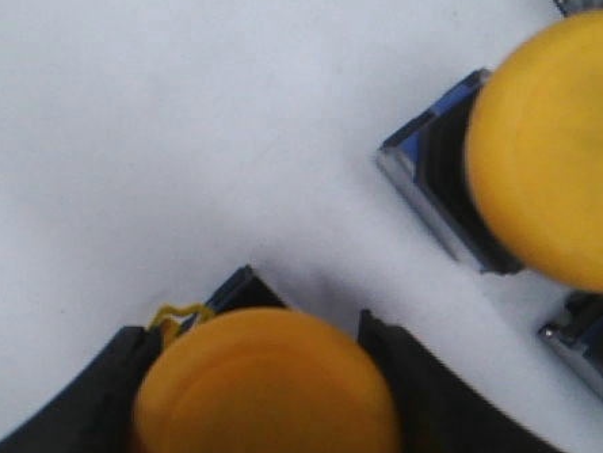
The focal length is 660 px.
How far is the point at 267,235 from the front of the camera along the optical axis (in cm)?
16.4

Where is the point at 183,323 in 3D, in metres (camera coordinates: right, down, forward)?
(-0.029, 0.024, 0.162)

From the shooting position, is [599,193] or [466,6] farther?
[466,6]

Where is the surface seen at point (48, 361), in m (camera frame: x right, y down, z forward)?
(-0.063, 0.034, 0.163)

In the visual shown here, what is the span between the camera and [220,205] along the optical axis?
0.164 meters

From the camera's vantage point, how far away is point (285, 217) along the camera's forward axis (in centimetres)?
16.5

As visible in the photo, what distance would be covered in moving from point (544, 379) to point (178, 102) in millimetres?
112

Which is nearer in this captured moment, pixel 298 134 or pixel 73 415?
pixel 73 415

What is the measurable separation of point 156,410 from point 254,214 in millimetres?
78

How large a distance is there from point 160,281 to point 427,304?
2.60 inches

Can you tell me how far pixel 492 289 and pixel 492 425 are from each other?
0.271 ft

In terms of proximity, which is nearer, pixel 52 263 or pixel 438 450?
pixel 438 450

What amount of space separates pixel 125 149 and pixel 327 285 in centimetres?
6.0

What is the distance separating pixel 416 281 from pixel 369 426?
2.99 inches

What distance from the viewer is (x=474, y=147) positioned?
93mm

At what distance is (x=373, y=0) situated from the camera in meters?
0.165

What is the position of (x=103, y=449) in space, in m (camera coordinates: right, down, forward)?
(-0.024, 0.028, 0.082)

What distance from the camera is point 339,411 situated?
0.094 m

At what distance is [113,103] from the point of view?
0.163 m

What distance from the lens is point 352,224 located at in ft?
0.542

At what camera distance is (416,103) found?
166mm
